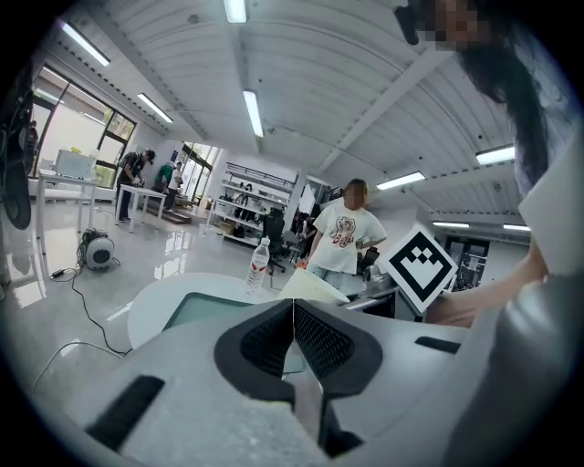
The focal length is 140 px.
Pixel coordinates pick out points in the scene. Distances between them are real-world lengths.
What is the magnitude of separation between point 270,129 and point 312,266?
256.4 centimetres

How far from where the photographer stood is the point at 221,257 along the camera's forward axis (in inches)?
93.14

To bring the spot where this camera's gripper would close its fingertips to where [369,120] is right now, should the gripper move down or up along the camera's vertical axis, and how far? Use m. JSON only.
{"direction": "up", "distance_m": 1.654}

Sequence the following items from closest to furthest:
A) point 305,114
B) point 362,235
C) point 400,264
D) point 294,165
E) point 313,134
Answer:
point 400,264 → point 362,235 → point 305,114 → point 313,134 → point 294,165

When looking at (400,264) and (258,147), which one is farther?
(258,147)

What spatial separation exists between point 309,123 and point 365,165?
1.633 m

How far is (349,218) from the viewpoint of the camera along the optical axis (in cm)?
112.0

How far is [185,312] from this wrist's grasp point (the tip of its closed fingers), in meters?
0.371

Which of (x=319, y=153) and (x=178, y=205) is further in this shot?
(x=178, y=205)

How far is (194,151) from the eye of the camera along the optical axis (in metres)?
4.179

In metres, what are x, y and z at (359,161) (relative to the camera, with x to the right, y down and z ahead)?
(1.533, -1.659, 2.837)

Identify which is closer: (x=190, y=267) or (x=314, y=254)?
(x=314, y=254)

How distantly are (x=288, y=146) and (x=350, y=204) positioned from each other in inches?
116.00

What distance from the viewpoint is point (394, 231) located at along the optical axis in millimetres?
4238

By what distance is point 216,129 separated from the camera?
299.6 cm

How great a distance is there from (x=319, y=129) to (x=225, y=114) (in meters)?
2.129

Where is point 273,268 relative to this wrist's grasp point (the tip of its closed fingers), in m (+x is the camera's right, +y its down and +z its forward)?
(-0.376, 0.608, 2.363)

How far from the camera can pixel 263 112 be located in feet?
7.081

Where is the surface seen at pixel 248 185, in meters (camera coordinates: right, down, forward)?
(-1.226, -1.298, 3.578)

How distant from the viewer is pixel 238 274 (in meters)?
2.019

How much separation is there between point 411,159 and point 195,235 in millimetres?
4917

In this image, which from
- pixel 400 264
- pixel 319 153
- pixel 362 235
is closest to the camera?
pixel 400 264

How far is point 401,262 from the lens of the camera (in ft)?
0.362

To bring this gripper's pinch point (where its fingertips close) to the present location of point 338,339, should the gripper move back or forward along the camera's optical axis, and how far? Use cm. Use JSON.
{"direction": "back", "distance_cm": 4.9}

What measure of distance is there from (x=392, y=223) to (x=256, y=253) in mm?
5410

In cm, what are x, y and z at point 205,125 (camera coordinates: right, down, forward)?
(-241.6, -297.2, 285.0)

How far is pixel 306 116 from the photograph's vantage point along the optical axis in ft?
6.632
